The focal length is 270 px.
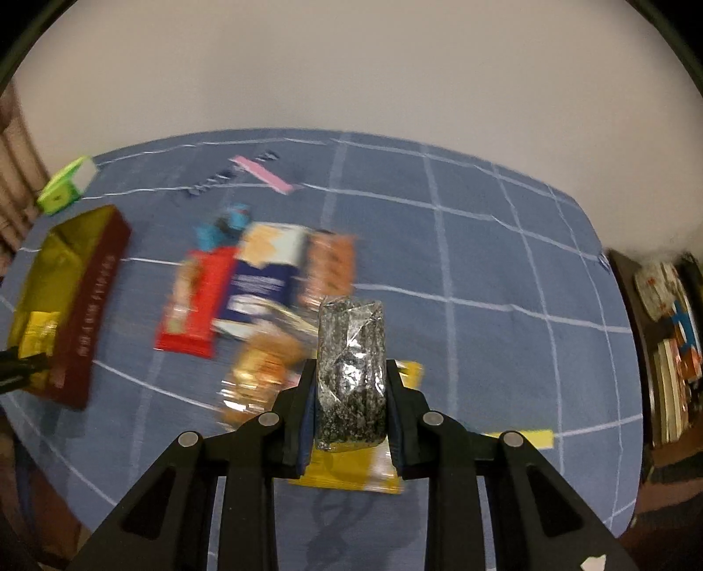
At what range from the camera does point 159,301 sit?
21.8 centimetres

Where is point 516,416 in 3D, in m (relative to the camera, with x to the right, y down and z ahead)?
(0.144, 0.102, 0.186)

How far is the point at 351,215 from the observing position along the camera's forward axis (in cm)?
28.2

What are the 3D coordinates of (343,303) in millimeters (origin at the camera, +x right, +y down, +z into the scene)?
(-3, 2, 117)

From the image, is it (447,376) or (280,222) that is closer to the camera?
(447,376)

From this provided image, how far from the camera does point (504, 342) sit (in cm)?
22.1

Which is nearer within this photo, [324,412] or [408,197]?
[324,412]

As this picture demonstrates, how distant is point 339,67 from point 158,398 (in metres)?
0.464

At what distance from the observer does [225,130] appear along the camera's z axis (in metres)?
0.384

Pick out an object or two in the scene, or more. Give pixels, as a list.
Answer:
- tin (88,307)
- shelf (672,351)

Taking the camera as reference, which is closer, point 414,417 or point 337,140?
point 414,417

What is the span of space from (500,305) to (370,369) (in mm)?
197

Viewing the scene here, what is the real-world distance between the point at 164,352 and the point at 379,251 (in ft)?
0.731

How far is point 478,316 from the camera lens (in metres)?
0.232

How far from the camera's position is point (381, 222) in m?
0.281

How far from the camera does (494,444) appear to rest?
0.066m

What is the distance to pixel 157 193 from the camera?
0.297 metres

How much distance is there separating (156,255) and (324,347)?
0.842 feet
